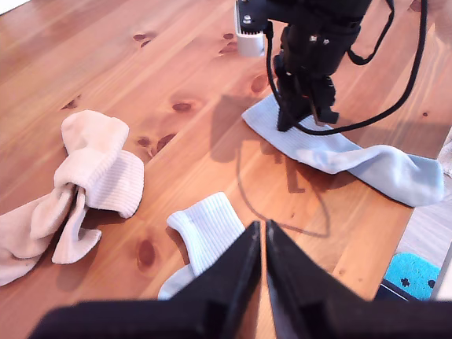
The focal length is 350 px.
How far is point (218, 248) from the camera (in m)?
0.336
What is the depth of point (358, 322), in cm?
5.3
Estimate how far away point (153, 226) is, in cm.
36.0
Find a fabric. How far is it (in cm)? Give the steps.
Pixel: (411, 179)
Edges: (244, 112), (443, 191)
Apparent span = sqrt((443 - 244)**2 + (191 - 112)**2) = 214 px
True span ~ 23.8 cm
Depth = focal length * true span / apparent span = 350 * 23.8 / 214 = 38.9 cm
